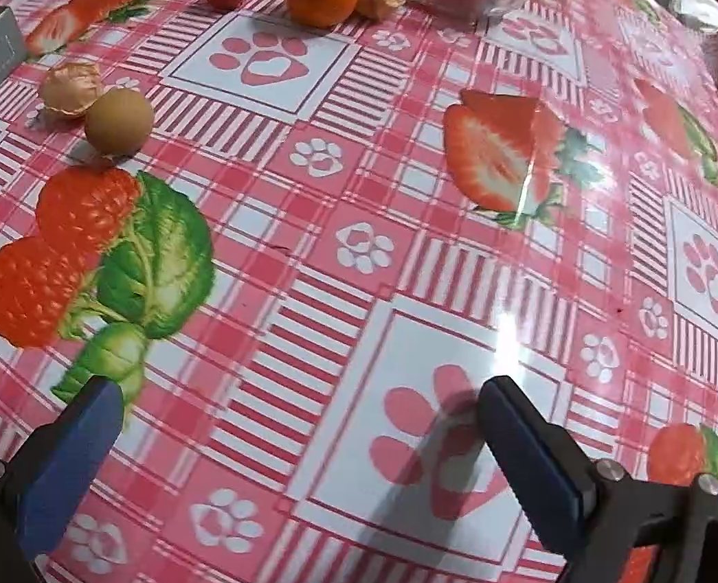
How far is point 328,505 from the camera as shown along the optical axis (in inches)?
4.15

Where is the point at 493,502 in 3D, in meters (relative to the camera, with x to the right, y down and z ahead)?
(0.042, 0.064, 0.112)

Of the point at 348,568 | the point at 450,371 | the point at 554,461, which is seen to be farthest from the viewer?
the point at 450,371

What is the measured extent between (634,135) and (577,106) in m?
0.042

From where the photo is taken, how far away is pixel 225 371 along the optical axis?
0.377 ft

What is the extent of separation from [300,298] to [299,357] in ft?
0.060

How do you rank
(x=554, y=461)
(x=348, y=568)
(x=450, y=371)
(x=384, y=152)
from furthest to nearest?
(x=384, y=152), (x=450, y=371), (x=348, y=568), (x=554, y=461)

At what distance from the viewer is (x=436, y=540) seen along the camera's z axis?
4.15 inches

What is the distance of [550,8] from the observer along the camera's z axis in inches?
9.69

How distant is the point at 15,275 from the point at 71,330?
0.035 m

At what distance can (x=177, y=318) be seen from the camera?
11.8 centimetres

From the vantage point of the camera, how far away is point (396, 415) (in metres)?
0.119

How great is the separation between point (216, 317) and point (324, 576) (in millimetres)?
83

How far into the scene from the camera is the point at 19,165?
0.419 ft

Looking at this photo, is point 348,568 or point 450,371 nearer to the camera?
point 348,568

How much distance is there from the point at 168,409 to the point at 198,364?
16 mm

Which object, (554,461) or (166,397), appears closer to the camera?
(554,461)

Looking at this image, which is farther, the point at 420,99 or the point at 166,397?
the point at 420,99

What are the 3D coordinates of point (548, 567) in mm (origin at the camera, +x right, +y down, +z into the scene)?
(65, 89, 106)

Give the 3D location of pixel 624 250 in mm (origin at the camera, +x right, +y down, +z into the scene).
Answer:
(118, -15, 159)

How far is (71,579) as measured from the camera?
0.264ft

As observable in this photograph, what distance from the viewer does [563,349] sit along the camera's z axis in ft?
0.445

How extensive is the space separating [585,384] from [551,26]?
0.242 metres
